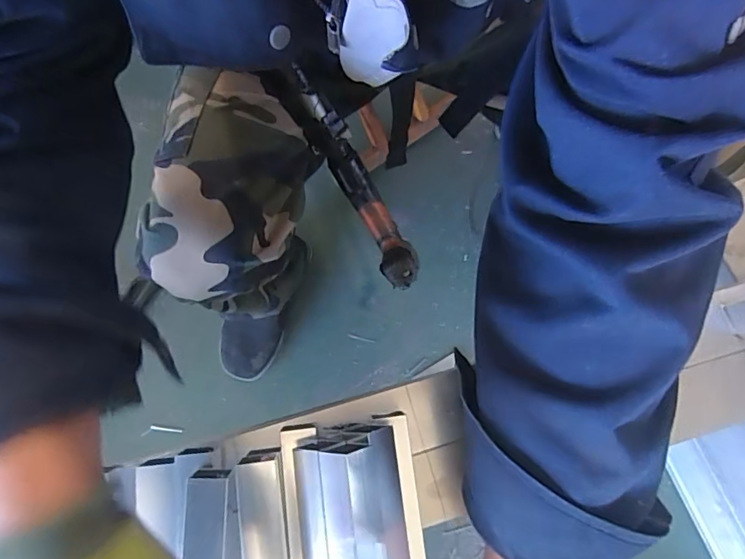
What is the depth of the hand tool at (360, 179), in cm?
53.9
